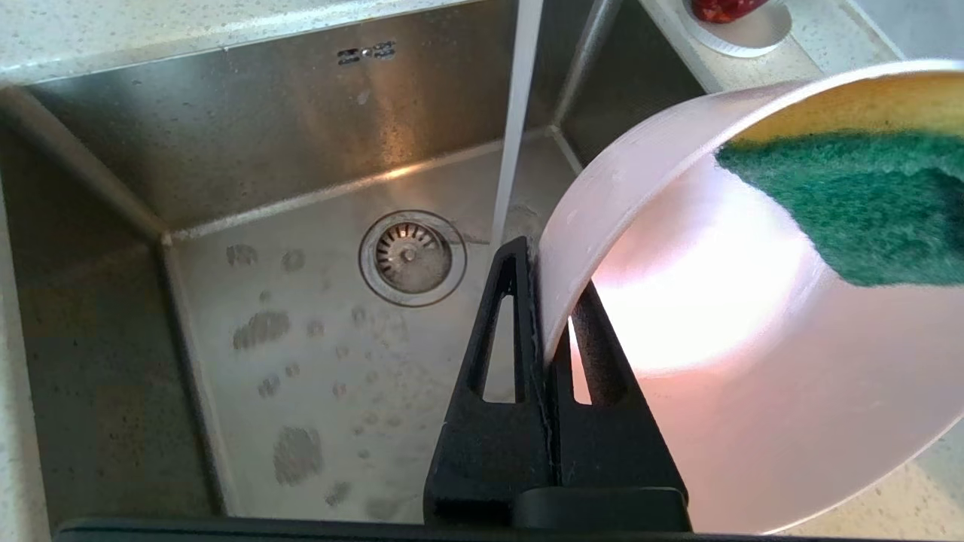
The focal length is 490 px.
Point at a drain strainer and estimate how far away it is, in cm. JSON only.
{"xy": [413, 249], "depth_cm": 53.3}
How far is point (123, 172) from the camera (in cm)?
40.5
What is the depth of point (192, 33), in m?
0.340
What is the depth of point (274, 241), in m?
0.513
